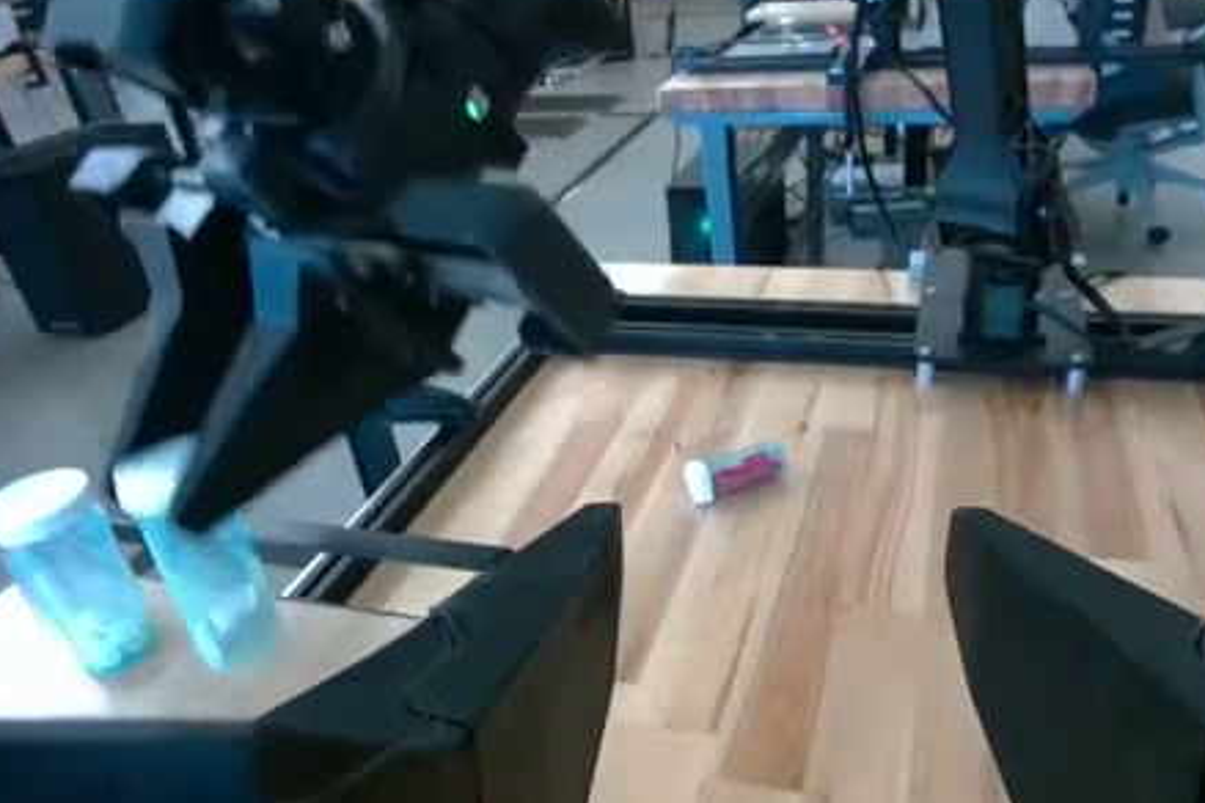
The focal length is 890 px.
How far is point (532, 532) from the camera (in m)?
0.55
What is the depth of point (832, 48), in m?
1.72
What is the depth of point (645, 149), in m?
4.05
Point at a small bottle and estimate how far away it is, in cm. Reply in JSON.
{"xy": [39, 515], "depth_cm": 24.9}
